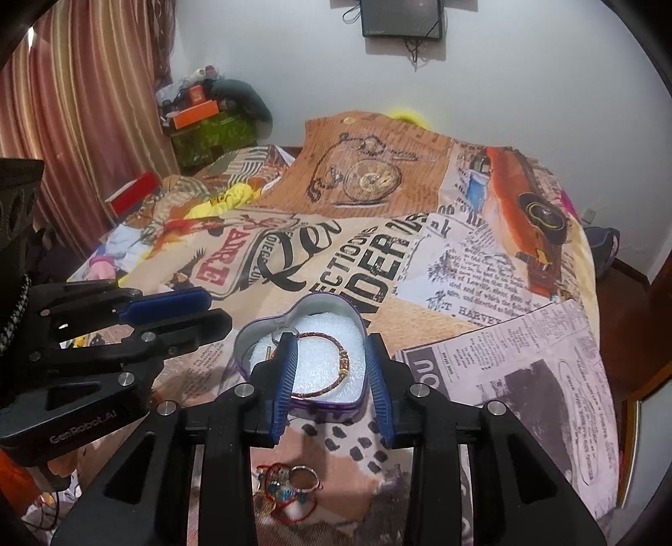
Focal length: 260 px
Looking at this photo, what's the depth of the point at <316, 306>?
21.6 centimeters.
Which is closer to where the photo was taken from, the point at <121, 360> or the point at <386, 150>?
The point at <121, 360>.
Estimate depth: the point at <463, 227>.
37.4 centimeters.
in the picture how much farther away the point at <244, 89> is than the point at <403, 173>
70.3 centimeters.
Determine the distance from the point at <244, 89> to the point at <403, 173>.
134.0 centimeters.
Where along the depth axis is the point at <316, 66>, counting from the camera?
111.9 centimeters.
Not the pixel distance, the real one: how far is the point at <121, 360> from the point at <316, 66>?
161.8 centimeters.
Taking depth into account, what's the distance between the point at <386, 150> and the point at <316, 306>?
50.2 centimeters.
